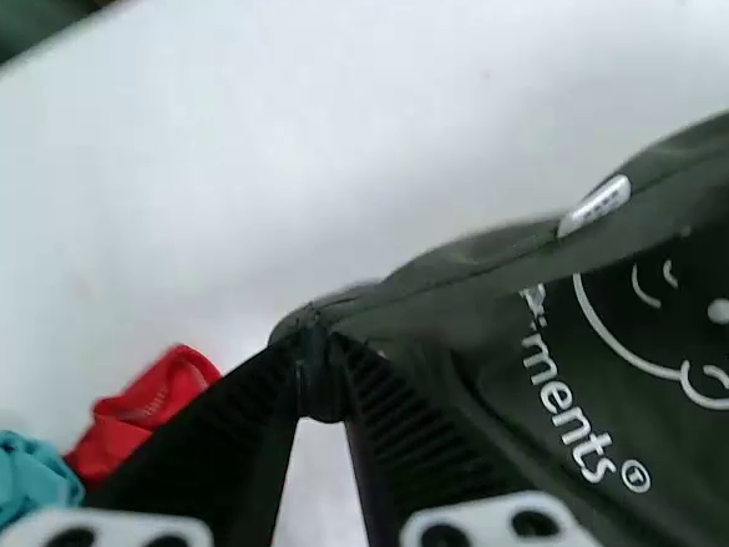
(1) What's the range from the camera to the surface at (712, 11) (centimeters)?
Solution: 26.6
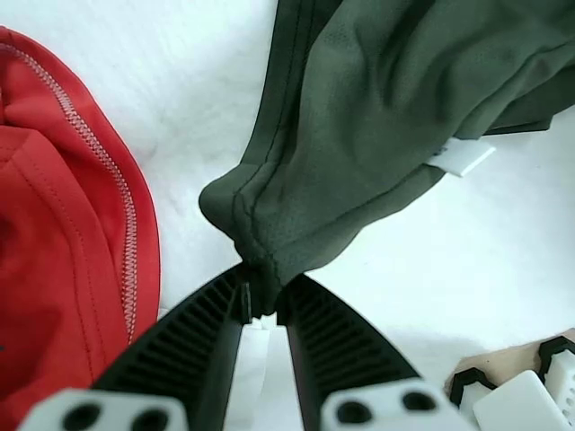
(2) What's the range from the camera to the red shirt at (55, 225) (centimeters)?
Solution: 18.8
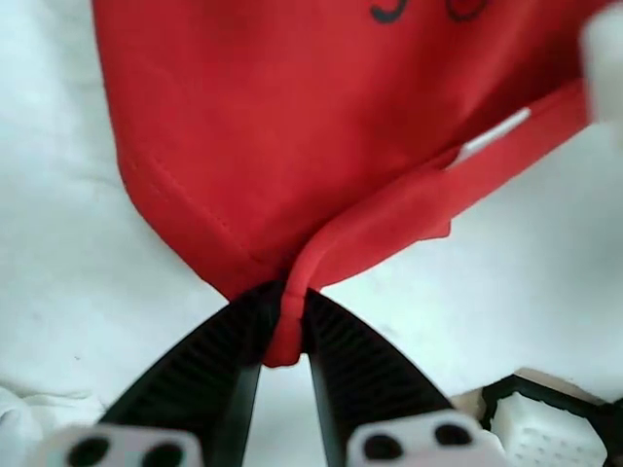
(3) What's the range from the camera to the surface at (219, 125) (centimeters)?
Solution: 13.5
